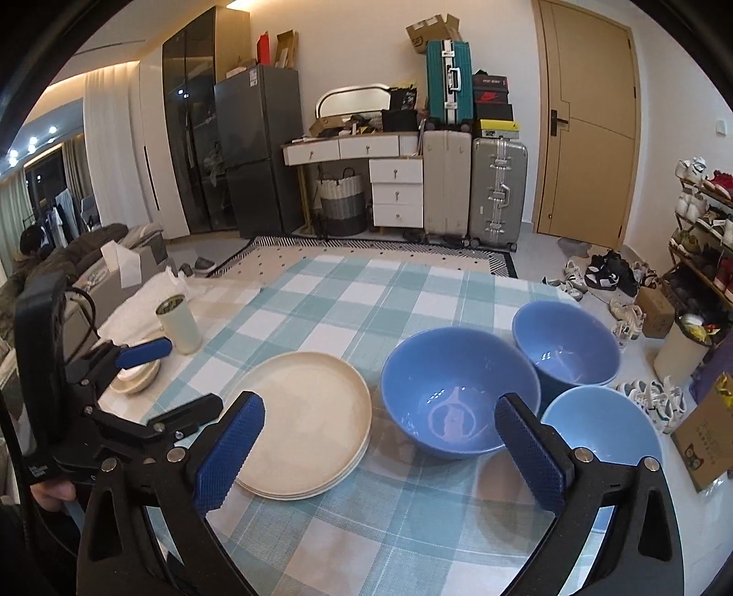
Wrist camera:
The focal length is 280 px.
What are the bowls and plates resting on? A checked tablecloth
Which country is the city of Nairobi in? Kenya
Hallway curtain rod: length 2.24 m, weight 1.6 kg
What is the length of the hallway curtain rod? 2.24 m
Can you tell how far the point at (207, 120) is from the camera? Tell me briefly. 1.928 metres.
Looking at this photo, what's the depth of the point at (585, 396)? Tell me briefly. Looks like 0.264 metres.
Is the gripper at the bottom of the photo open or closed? Open
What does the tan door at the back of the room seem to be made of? It seems to be made of wood.
